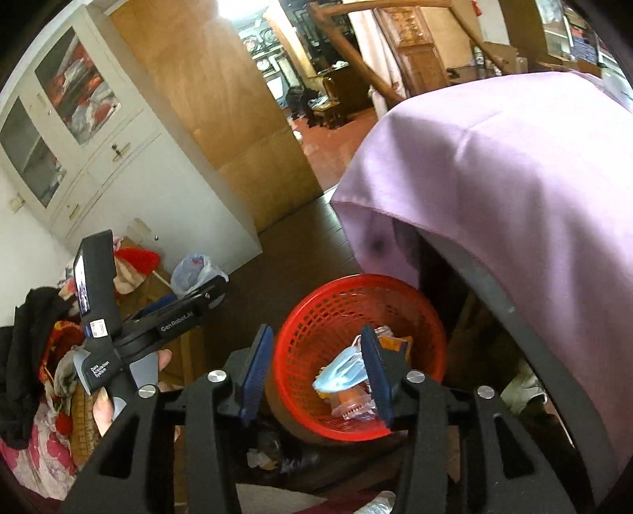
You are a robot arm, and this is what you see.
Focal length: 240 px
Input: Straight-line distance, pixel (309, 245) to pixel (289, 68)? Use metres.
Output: 3.193
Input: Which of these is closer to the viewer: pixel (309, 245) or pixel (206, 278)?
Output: pixel (206, 278)
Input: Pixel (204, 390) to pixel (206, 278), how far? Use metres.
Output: 1.088
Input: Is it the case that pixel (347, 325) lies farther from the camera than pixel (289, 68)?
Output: No.
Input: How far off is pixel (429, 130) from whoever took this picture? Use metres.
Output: 0.132
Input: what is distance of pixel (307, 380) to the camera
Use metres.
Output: 0.328
